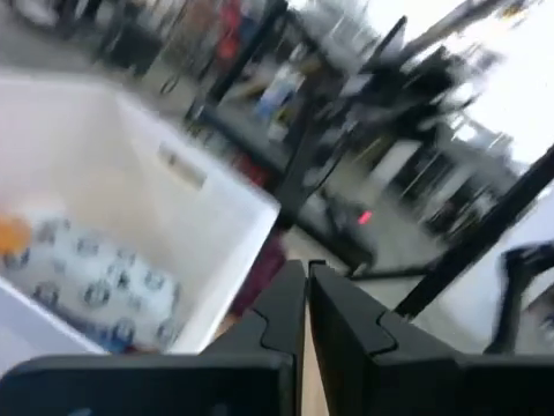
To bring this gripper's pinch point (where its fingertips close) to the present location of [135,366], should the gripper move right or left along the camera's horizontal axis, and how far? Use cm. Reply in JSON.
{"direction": "left", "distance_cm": 2.2}

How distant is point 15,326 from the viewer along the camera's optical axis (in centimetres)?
18.5

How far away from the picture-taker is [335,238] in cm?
110.9

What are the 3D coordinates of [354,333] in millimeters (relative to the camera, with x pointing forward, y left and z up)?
(65, -13, -22)

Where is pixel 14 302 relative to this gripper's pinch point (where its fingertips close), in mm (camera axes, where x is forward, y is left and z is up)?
(70, 138, -26)

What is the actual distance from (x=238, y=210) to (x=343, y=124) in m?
0.199

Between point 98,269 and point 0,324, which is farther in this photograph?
point 98,269

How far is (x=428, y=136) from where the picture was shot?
511 millimetres

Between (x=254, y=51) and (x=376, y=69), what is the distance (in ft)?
2.202

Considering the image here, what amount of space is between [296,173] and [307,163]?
0.106ft

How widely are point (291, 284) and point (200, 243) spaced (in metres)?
0.473

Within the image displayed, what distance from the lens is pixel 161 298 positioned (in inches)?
17.71

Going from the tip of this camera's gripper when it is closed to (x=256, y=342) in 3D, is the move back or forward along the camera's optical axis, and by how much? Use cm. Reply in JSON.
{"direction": "back", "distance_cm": 4.9}

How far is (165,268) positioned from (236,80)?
79.0 cm

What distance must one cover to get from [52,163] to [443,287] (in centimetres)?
72.9

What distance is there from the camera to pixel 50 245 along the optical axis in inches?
16.40

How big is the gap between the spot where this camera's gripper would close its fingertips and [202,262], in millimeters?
462

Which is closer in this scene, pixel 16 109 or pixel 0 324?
pixel 0 324

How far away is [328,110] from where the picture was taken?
561 mm

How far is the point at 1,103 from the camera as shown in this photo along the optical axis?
0.362m

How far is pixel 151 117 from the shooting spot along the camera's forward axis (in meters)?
0.521

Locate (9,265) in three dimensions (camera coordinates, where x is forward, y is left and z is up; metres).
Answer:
(0.392, 0.285, -0.061)

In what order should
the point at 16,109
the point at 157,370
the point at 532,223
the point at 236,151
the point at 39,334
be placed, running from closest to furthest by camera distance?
the point at 157,370 → the point at 39,334 → the point at 16,109 → the point at 236,151 → the point at 532,223

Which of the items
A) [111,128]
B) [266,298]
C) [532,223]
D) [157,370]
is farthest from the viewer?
[532,223]

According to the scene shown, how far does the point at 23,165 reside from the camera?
442mm

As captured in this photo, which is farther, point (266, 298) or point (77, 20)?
point (77, 20)

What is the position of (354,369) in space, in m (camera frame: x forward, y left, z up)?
(0.065, -0.014, -0.028)
